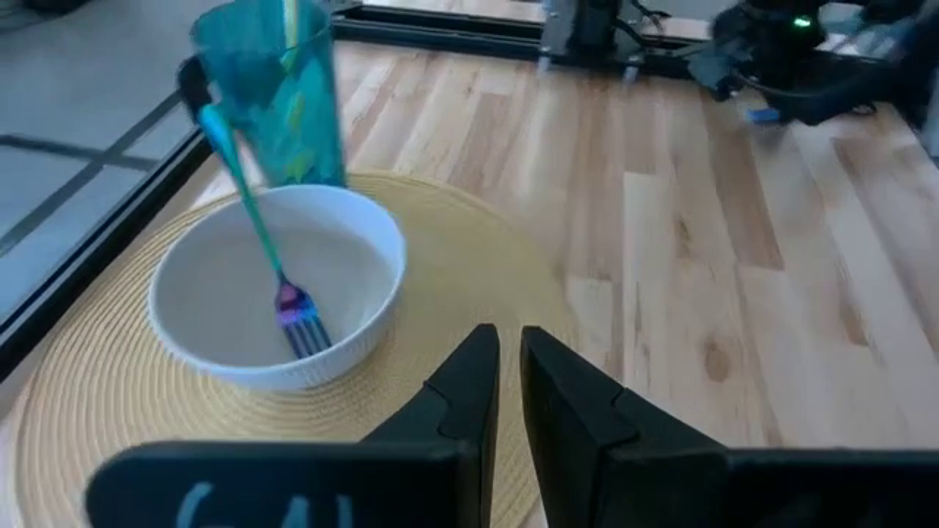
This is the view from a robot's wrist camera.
The lateral shift required before the jaws line up with the teal-handled fork at <272, 261> is 15.2 cm left.
Moving straight along its axis, the tool tip reaches the level of the teal-handled fork at <272, 261> after 21.7 cm.
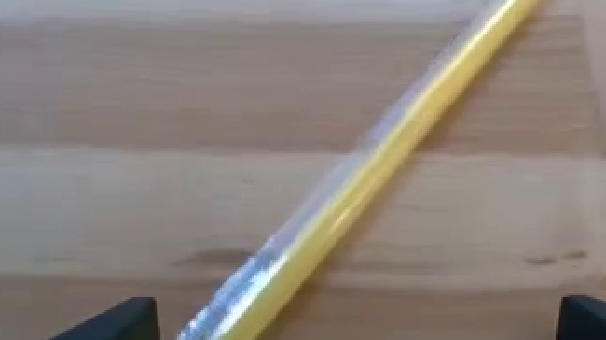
The lateral shift required before the jaws line up with the yellow utensil at <385, 159> is 0.5 cm right.
Moving straight along its axis, the tool tip reaches the level of the yellow utensil at <385, 159> after 2.6 cm.
